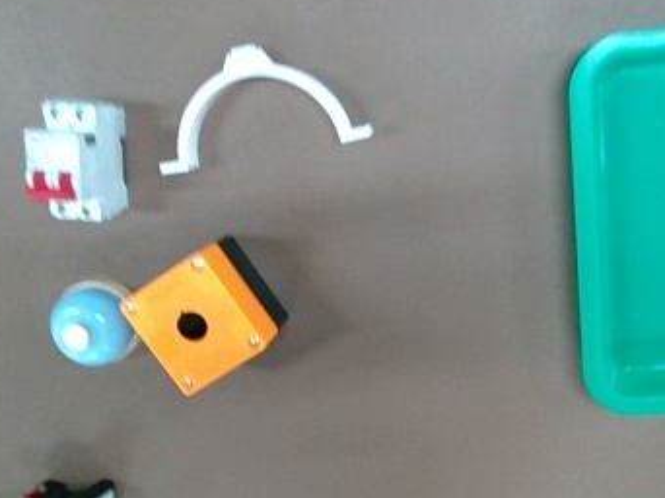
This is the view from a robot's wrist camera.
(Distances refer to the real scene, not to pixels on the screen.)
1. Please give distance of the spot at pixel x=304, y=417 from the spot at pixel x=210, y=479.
about 10.0 centimeters
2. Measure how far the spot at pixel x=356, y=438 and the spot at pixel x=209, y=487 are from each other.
about 13.4 centimeters
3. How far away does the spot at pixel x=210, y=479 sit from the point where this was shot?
about 62.6 centimeters
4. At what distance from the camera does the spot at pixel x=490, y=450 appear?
about 56.8 centimeters
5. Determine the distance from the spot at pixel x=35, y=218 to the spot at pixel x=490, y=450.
about 38.8 centimeters
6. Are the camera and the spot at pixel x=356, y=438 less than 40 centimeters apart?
no
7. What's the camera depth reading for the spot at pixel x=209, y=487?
about 62.8 centimeters
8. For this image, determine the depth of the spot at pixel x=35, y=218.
about 60.2 centimeters
